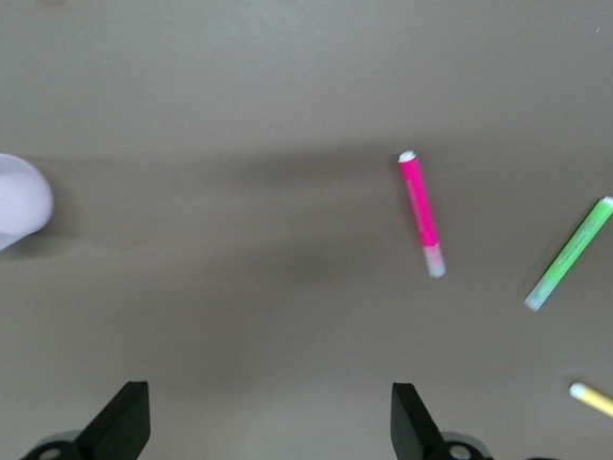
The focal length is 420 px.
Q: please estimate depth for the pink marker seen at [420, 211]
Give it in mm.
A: Depth: 405 millimeters.
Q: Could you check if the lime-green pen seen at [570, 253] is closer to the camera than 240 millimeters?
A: No
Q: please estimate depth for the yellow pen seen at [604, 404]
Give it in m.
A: The camera is 0.498 meters from the yellow pen seen at [604, 404].
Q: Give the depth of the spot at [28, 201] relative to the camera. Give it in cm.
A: It's about 36.5 centimeters away.
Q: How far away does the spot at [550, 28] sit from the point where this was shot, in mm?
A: Approximately 359 millimeters.
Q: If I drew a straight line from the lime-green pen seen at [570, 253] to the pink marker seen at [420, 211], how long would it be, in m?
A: Somewhere around 0.167 meters.
